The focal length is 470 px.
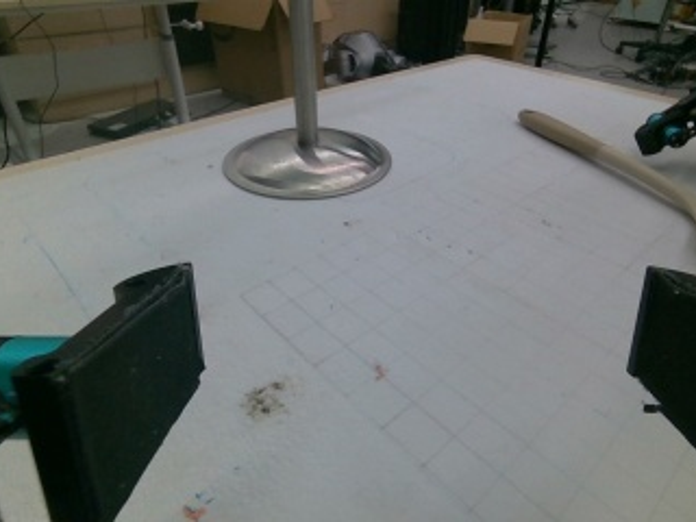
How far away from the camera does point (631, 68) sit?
10.110 feet

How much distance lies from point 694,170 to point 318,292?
374mm

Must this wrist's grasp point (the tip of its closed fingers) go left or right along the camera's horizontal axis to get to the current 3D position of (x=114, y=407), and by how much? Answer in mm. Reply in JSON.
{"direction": "left", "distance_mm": 46}

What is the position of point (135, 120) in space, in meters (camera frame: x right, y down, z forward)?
(-0.943, -0.626, 2.137)

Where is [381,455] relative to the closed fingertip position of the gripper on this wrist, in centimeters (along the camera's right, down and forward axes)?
(0.0, 7.4, 8.4)

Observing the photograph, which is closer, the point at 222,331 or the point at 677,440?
the point at 677,440

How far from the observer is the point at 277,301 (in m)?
0.28

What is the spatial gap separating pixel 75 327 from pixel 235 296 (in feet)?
0.28

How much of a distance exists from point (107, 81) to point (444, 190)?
6.151 feet

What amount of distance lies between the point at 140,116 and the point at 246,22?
0.64 meters

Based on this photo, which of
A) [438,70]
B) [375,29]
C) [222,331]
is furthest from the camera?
[375,29]

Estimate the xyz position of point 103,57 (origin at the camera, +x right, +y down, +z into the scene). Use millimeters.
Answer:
(-912, -760, 1790)

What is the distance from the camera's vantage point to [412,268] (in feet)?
0.99

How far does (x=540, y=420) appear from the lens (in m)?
0.21

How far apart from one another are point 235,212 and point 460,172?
0.20m

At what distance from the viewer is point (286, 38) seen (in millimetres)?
2078

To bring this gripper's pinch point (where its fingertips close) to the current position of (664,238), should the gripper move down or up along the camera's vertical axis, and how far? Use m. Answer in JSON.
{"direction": "up", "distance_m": 0.024}

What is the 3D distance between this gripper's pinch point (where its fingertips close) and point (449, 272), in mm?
189

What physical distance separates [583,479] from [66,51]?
2074mm

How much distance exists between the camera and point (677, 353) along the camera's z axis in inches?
3.24

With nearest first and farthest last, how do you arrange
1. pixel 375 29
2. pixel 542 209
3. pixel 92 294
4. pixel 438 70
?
pixel 92 294, pixel 542 209, pixel 438 70, pixel 375 29

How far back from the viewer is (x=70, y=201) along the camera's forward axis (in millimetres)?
375

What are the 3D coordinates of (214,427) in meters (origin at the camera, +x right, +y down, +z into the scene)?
(-0.059, 0.073, 0.210)

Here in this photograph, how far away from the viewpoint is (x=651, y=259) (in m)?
0.31

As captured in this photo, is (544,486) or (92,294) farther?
(92,294)

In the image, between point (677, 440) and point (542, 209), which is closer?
point (677, 440)

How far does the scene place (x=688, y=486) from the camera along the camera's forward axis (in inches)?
7.20
